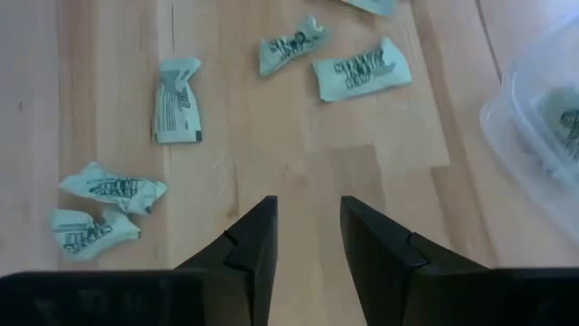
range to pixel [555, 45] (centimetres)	19.0
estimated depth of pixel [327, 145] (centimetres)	18.5
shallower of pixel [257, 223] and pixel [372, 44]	pixel [257, 223]
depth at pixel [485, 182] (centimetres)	17.5
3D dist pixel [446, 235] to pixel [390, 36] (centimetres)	13.2
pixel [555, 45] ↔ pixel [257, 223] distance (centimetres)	23.1
